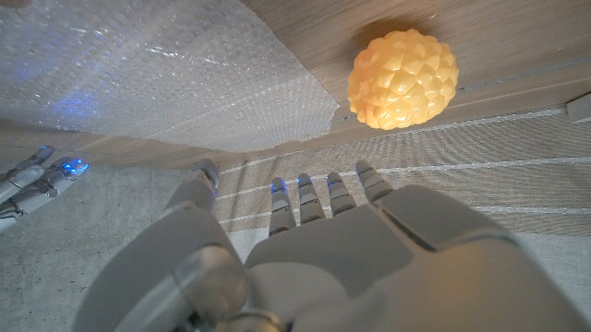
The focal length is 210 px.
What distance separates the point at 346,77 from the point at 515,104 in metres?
0.459

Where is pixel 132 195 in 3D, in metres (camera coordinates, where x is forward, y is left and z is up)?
(0.847, 0.654, -0.089)

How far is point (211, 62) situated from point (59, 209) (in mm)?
826

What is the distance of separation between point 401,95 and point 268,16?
0.422ft

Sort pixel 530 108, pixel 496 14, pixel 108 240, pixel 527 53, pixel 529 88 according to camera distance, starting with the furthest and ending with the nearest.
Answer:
1. pixel 108 240
2. pixel 530 108
3. pixel 529 88
4. pixel 527 53
5. pixel 496 14

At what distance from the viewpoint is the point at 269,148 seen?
70.7cm

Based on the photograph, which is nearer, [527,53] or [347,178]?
[527,53]

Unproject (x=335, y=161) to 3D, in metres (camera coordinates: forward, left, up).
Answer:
(0.751, -0.163, 0.033)

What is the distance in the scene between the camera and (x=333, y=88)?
30.7cm

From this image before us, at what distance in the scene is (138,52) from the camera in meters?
0.199

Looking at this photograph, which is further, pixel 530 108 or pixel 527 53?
pixel 530 108

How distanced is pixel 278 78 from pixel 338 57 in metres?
0.077

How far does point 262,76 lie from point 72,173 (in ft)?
1.190

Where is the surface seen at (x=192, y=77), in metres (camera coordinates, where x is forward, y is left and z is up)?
(0.249, 0.119, 0.104)

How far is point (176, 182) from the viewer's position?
1.023 meters

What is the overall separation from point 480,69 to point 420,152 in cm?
37.3

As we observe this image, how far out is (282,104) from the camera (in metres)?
0.347

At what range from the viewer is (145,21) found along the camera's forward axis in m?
0.166

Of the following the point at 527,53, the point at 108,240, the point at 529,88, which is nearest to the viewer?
the point at 527,53

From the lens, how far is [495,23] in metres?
0.200

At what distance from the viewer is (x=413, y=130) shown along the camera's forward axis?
24.63 inches

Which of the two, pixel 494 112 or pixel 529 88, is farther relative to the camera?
pixel 494 112

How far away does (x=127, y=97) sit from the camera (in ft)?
0.911
